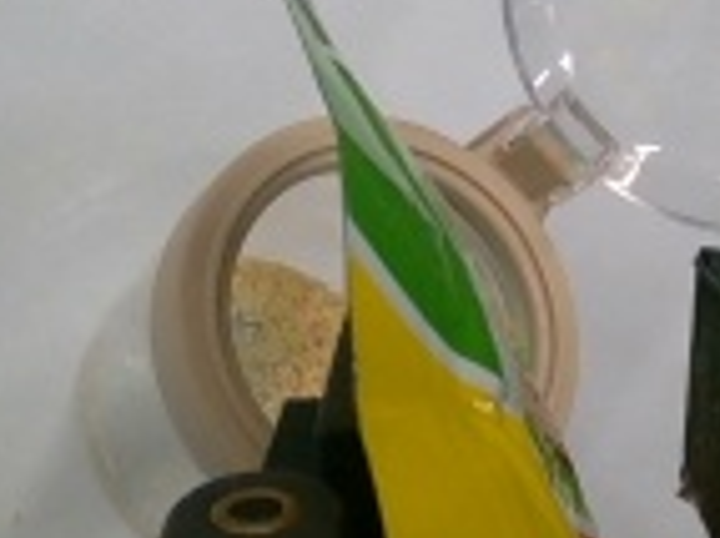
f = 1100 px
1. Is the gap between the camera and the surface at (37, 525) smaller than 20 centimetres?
no
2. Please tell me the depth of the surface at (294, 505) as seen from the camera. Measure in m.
Approximately 0.076 metres.
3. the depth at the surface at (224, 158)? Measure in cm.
About 29.5 centimetres from the camera.
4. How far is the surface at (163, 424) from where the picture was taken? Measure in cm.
It's 26.9 centimetres away.
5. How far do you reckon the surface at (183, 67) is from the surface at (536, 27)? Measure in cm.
I get 12.9 centimetres.
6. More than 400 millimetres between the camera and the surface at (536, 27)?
no
